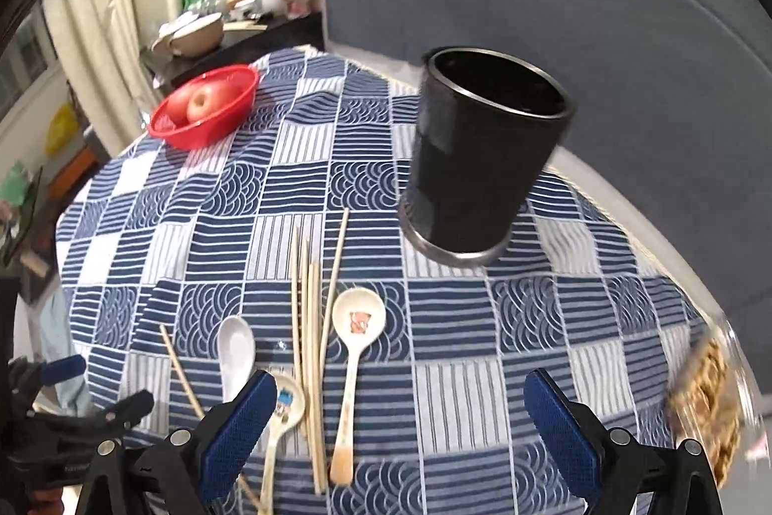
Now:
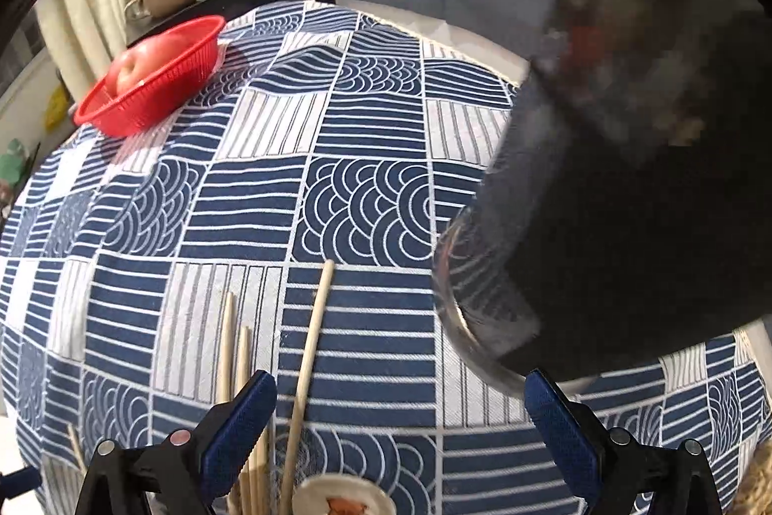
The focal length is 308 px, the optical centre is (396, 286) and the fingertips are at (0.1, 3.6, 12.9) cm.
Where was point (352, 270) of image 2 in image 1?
[358, 212]
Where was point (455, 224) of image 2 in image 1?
[407, 188]
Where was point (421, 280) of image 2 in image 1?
[393, 214]
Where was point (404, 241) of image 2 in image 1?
[383, 198]
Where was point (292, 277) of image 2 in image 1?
[328, 217]
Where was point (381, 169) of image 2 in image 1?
[369, 166]
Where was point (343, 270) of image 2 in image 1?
[353, 212]
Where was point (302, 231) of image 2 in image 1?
[331, 197]
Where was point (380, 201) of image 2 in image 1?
[370, 181]
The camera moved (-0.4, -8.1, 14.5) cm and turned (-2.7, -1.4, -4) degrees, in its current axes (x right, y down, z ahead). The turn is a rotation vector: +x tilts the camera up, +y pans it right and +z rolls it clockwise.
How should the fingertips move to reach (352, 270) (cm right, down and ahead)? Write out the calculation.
Same point in image 1: (358, 212)
Lens distortion: small
With the camera's turn undone = (358, 212) rotated by (2.7, 1.4, 4) degrees = (371, 194)
Shift in y = 194 - 270 = -76 px
Pixels from centre = 194 - 286 = -92 px
Depth = (focal length × move down - pixels from centre × move ahead) / shift = (308 × (-8.1) - (-92) × 14.5) / (-76) = (-2494.8 - (-1334)) / (-76) = -1160.8 / (-76) = 15.3 cm
Right of the camera = (x - centre x) × depth / focal length = (352 - 396) × 15.3 / 308 = -2.2 cm
Down from the camera = (y - centre y) × depth / focal length = (270 - 286) × 15.3 / 308 = -0.8 cm
Offset = (right, down, depth) - fingertips = (-2.2, -0.8, 15.3) - (0.1, 3.6, 12.9) = (-2.3, -4.4, 2.4) cm
If I closed now, would that point be between the fingertips? no
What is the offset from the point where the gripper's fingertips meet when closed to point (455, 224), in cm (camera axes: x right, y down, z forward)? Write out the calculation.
Same point in image 1: (407, 188)
Lens distortion: too large to triangulate
Estimated depth ≈ 15.2 cm
Right of the camera = (x - centre x) × depth / focal length = (455 - 396) × 15.2 / 308 = 2.9 cm
Down from the camera = (y - centre y) × depth / focal length = (224 - 286) × 15.2 / 308 = -3.1 cm
Offset = (right, down, depth) - fingertips = (2.9, -3.1, 15.2) - (0.1, 3.6, 12.9) = (2.8, -6.7, 2.3) cm
If I closed now, would that point be between the fingertips? no
